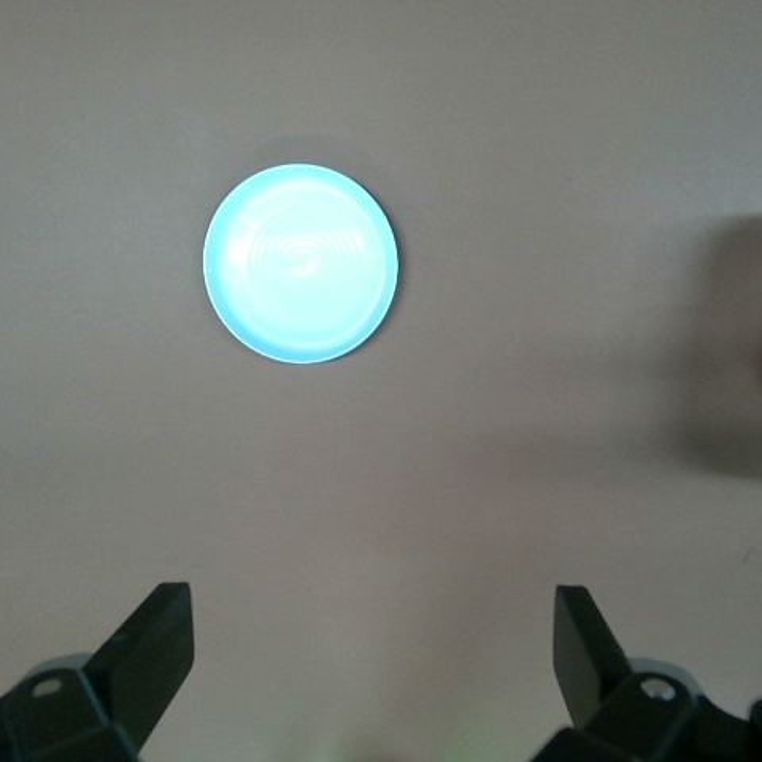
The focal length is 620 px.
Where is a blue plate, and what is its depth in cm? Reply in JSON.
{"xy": [299, 264], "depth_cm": 59.1}
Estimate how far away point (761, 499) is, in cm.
62.3
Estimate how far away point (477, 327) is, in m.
0.603
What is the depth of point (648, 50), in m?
0.558
